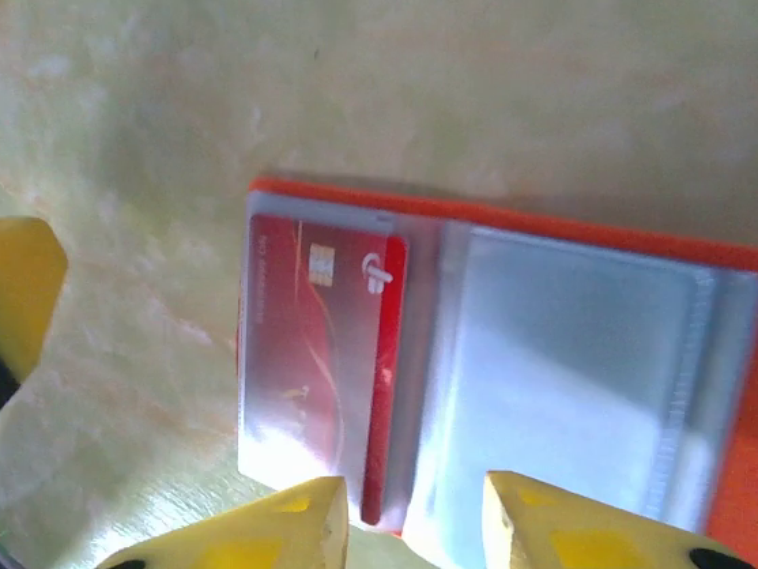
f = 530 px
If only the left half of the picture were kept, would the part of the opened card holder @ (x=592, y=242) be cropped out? yes
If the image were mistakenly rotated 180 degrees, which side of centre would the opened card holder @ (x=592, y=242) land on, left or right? left
